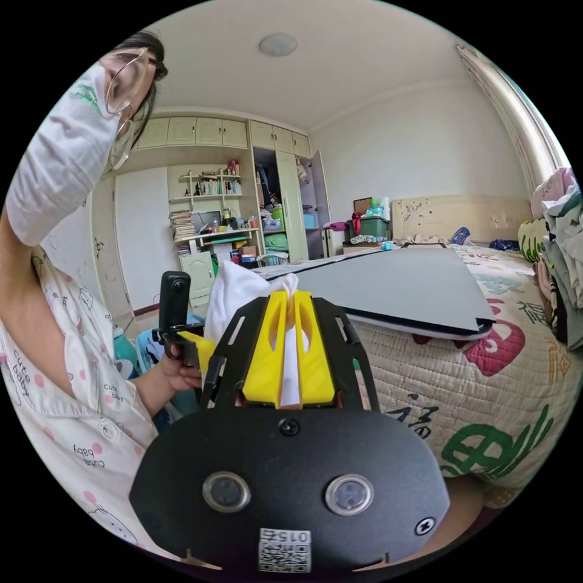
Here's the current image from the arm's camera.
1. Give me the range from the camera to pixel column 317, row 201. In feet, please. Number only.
13.7
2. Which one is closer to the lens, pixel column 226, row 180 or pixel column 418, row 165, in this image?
pixel column 418, row 165
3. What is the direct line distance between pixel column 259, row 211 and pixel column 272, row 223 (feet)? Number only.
1.4
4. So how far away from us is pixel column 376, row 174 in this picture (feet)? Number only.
9.3
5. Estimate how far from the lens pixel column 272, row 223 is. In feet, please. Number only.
12.3
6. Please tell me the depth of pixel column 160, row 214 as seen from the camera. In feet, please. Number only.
9.6
